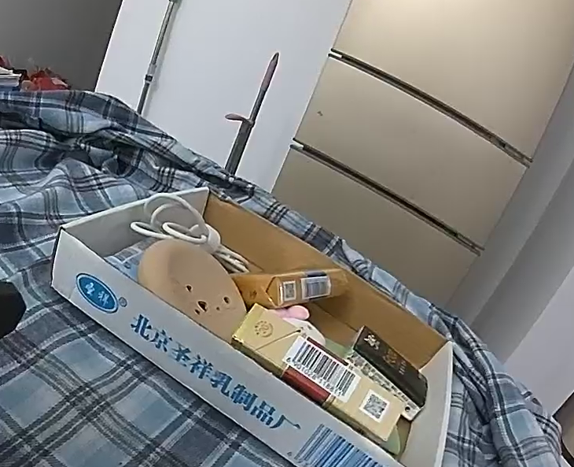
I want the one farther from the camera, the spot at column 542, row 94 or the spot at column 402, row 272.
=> the spot at column 402, row 272
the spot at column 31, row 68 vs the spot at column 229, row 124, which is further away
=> the spot at column 31, row 68
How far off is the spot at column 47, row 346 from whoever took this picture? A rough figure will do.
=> 22 centimeters
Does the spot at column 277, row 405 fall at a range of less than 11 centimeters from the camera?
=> nope
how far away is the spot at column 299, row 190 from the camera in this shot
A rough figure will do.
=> 119 centimeters
